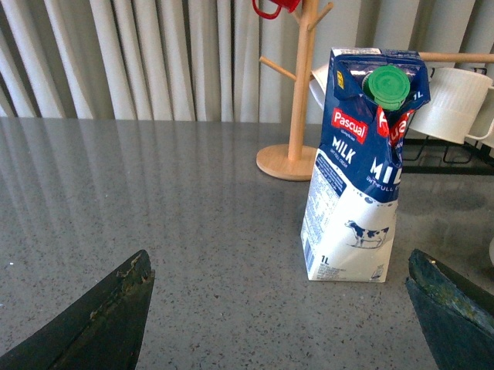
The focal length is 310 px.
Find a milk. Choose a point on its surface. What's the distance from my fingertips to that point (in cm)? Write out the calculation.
Where the fingertips would meet: pixel (274, 254), depth ≈ 10.2 cm
Milk: pixel (360, 169), depth ≈ 23.3 cm
Forward = object depth − fingertip depth = 23.3 − 10.2 = 13.1 cm
Right of the fingertips ≈ 7.7 cm
Down from the fingertips ≈ -3.7 cm
Straight-line distance = √(forward² + right² + down²) = √(13.1² + 7.7² + (-3.7)²) = 15.6 cm
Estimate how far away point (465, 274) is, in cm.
31.1
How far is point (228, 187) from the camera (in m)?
0.455
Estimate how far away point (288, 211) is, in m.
0.404
